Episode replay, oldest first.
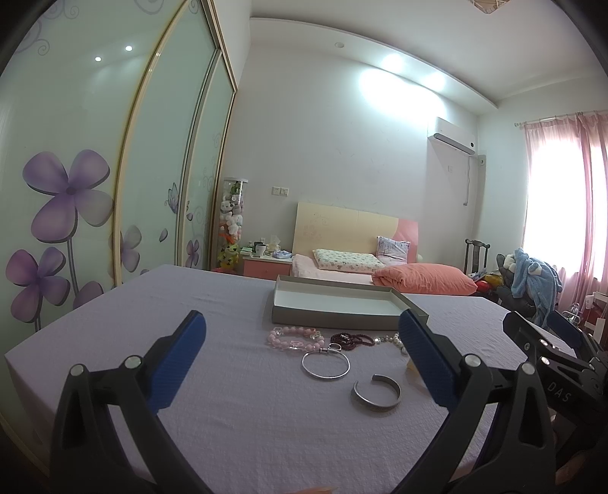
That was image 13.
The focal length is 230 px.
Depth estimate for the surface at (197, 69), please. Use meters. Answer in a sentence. The surface at (197, 69) appears at a camera distance of 1.17m.
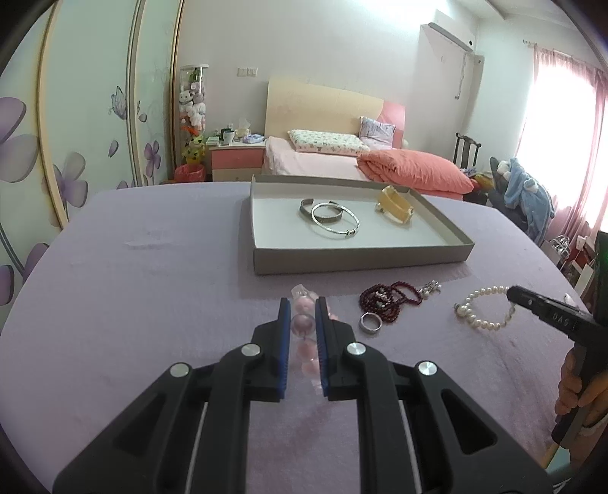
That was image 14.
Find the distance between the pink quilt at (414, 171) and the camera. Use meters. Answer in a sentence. From the look of it, the pink quilt at (414, 171) is 1.20m from the camera.
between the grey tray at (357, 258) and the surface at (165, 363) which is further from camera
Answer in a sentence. Depth comparison of the grey tray at (357, 258) and the surface at (165, 363): the farther is the grey tray at (357, 258).
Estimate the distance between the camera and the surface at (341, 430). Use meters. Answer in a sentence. The surface at (341, 430) sits 0.13m from the camera.
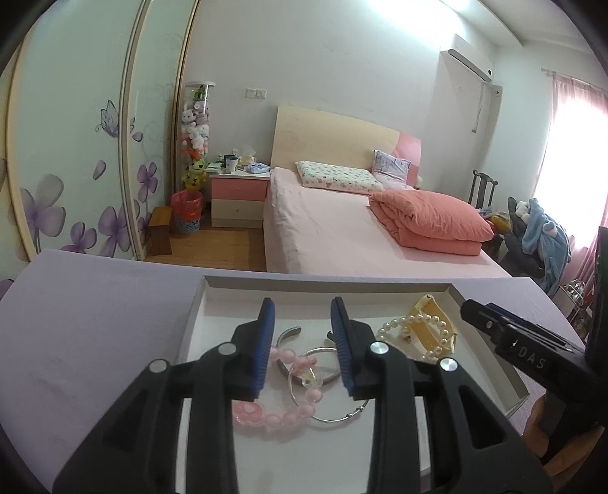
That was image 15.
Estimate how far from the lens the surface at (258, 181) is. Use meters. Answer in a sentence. The surface at (258, 181) lies at roughly 1.71m from the camera.
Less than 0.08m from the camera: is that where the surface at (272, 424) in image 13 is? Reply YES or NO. NO
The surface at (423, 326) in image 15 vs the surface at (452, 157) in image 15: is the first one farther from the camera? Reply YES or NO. NO
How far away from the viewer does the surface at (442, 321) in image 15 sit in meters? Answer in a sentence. The surface at (442, 321) in image 15 is at a depth of 0.21m.
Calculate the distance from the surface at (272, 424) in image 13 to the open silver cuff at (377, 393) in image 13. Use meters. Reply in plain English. Straight-line distance, the surface at (272, 424) in image 13 to the open silver cuff at (377, 393) in image 13: 0.14m.
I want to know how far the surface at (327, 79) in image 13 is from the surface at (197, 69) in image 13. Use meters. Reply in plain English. Straight-line distance, the surface at (327, 79) in image 13 to the surface at (197, 69) in image 13: 1.73m.
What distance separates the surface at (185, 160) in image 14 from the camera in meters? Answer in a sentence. Looking through the camera, the surface at (185, 160) in image 14 is about 1.86m away.
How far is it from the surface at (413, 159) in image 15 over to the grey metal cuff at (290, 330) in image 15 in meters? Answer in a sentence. The real-world distance between the surface at (413, 159) in image 15 and the grey metal cuff at (290, 330) in image 15 is approximately 2.41m.
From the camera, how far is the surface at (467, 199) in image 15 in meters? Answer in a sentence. The depth of the surface at (467, 199) in image 15 is 2.44m.
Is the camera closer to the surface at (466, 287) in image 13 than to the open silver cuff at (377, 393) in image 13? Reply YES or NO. NO
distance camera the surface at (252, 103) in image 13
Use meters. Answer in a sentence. Looking through the camera, the surface at (252, 103) in image 13 is about 2.27m away.
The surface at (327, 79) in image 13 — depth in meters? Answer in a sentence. The depth of the surface at (327, 79) in image 13 is 2.30m.
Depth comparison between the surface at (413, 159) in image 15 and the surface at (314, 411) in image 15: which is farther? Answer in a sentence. Given the surface at (413, 159) in image 15 and the surface at (314, 411) in image 15, the farther one from the lens is the surface at (413, 159) in image 15.
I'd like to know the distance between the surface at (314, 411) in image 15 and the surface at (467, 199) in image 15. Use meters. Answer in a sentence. In the real scene, the surface at (314, 411) in image 15 and the surface at (467, 199) in image 15 are separated by 3.22m, point to point.
